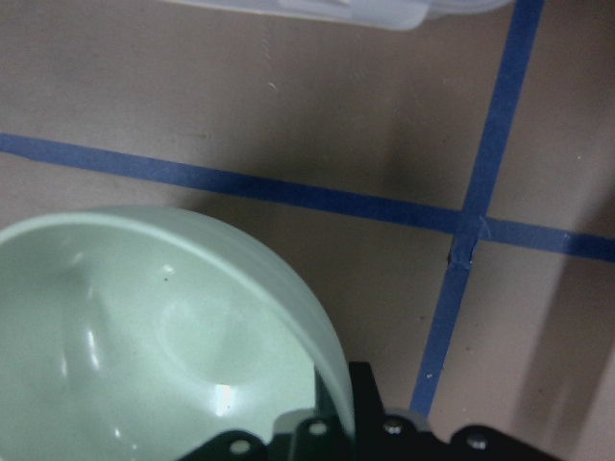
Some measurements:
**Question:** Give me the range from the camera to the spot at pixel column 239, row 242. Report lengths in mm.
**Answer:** around 157 millimeters

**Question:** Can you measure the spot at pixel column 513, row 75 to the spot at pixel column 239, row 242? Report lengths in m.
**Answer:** around 0.121 meters

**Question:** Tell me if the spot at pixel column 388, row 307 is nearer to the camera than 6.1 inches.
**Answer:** no

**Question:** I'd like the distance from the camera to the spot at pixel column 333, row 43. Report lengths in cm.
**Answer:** around 17.3 centimeters

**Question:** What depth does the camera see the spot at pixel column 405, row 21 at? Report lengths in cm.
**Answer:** around 16.8 centimeters

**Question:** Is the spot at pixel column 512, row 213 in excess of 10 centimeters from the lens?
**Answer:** yes

